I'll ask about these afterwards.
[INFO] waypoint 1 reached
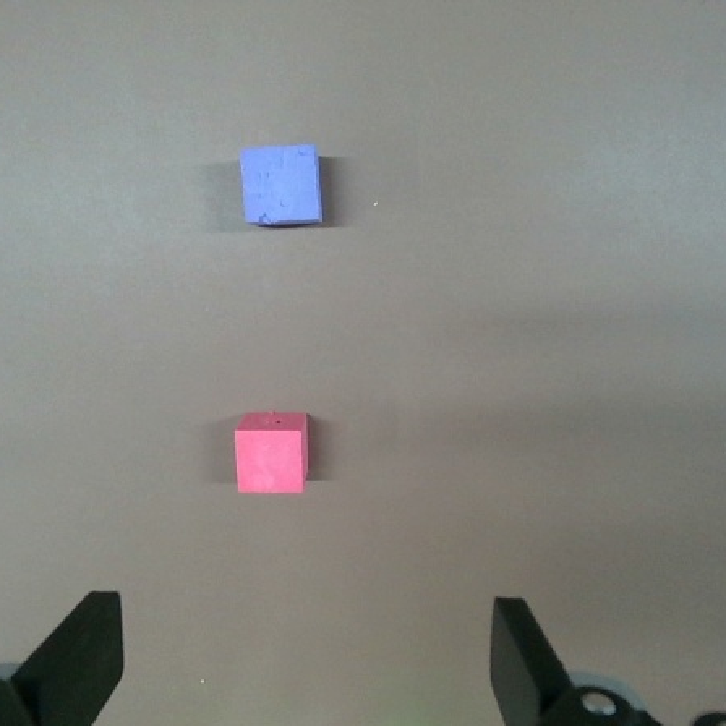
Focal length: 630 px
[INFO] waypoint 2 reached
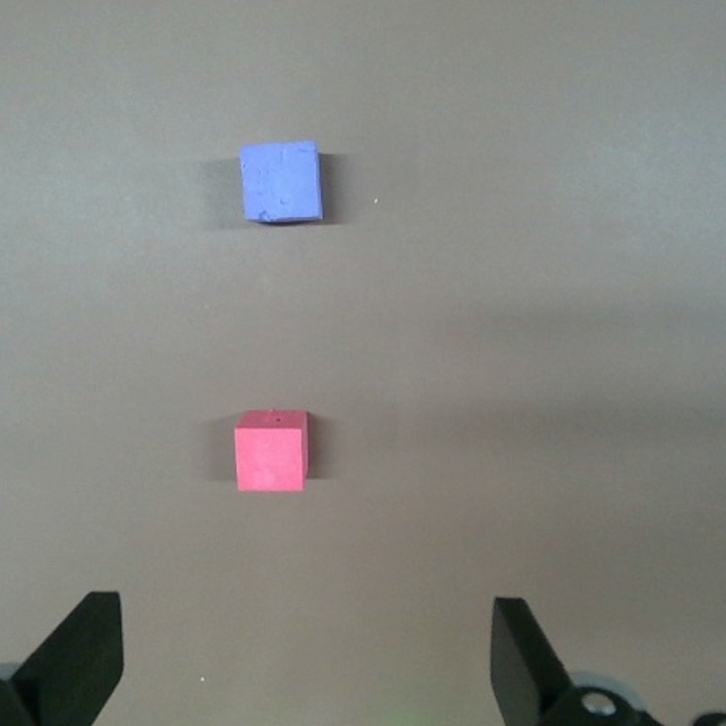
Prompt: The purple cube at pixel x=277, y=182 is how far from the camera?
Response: It's 20 inches away.

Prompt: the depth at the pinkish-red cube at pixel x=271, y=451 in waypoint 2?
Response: I'd estimate 22 inches.

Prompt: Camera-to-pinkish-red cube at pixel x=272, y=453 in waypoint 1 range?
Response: Estimated at 22 inches.

